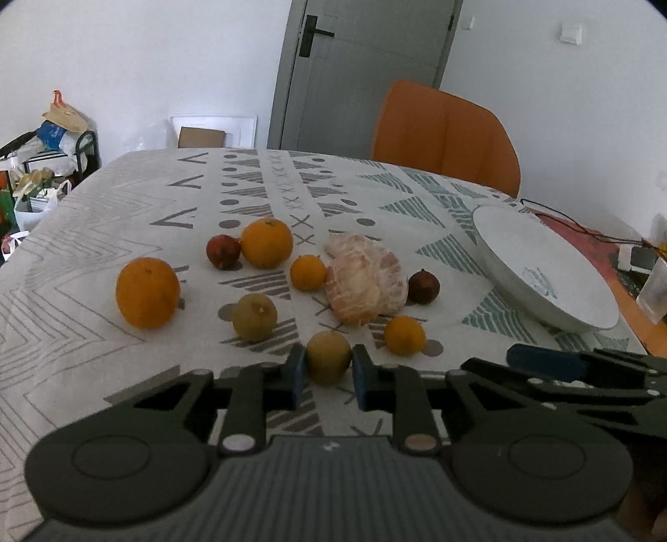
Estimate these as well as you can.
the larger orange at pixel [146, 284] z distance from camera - 15.0 cm
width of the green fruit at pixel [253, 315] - 2.6 cm
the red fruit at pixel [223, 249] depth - 21.0 cm
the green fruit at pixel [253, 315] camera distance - 16.8 cm
